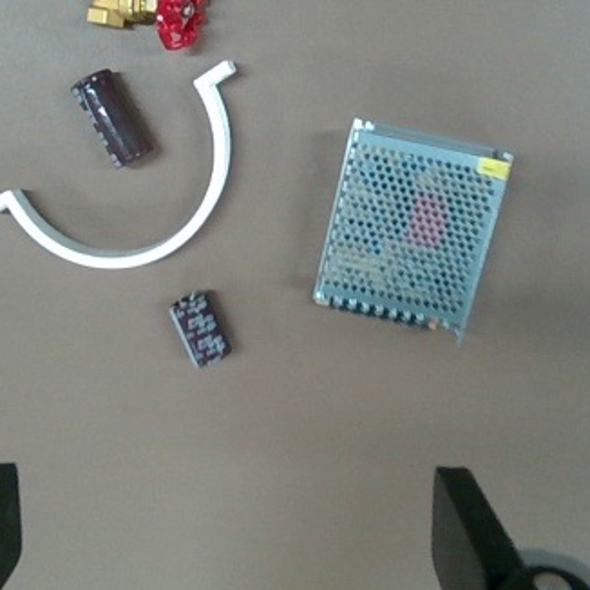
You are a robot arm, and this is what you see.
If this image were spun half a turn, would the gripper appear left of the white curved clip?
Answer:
yes
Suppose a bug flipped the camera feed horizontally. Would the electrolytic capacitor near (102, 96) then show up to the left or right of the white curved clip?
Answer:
left
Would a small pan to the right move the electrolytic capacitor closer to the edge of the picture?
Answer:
yes
